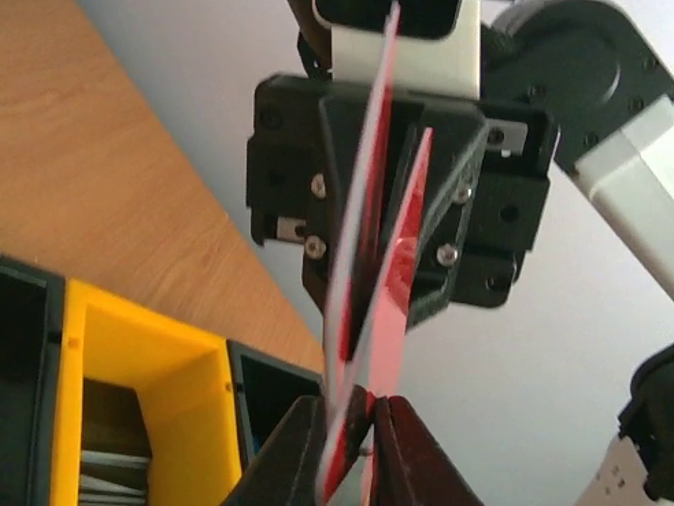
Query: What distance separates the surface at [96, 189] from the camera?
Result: About 43.5 cm.
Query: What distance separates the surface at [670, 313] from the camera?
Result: About 62.6 cm.
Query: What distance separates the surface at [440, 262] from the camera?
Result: About 16.5 cm.
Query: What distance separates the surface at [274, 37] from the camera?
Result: About 57.0 cm.
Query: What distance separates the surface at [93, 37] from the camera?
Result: About 53.2 cm.
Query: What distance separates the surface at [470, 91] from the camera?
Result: About 17.4 cm.
